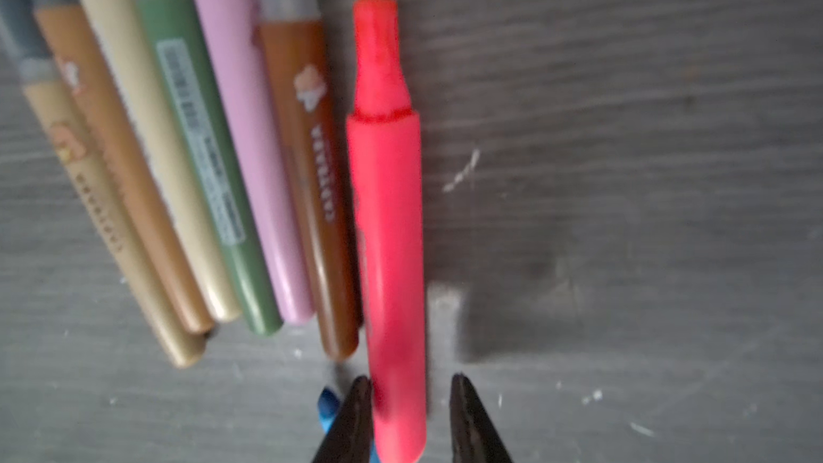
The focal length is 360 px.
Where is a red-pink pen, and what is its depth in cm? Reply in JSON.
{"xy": [384, 140], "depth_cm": 6.8}
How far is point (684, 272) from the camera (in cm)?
8.3
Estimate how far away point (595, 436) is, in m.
0.11
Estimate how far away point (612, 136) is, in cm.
7.5
